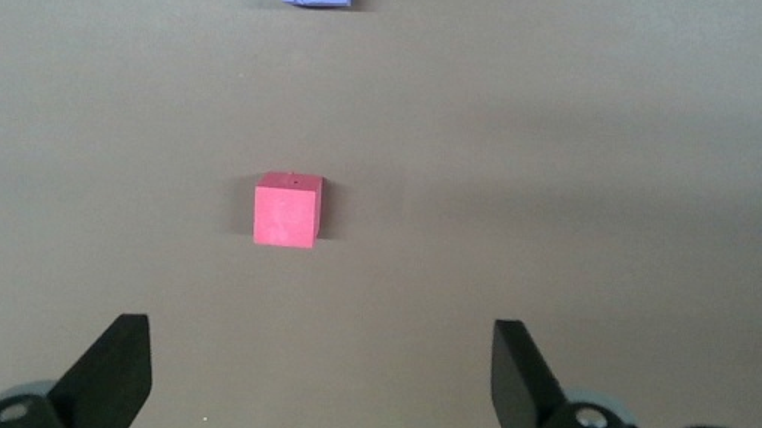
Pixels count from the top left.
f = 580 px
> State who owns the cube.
Can't tell from the photo.
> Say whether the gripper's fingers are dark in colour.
Yes, they're black.
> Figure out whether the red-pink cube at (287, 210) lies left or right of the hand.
left
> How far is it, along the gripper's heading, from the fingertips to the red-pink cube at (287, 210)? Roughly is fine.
~41 centimetres
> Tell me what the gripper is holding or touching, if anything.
The gripper isn't holding or touching any object.
